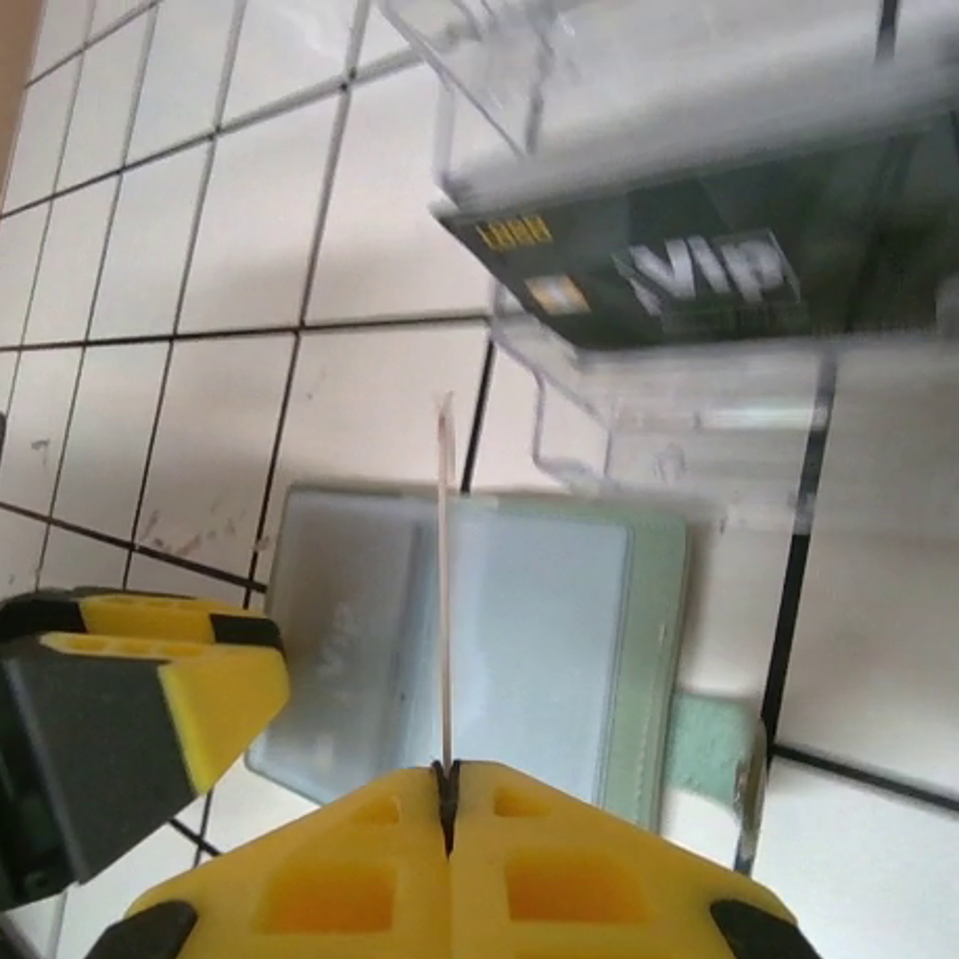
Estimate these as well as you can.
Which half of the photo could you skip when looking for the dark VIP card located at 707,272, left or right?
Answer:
left
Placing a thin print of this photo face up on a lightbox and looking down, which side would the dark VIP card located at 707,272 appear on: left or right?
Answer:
right
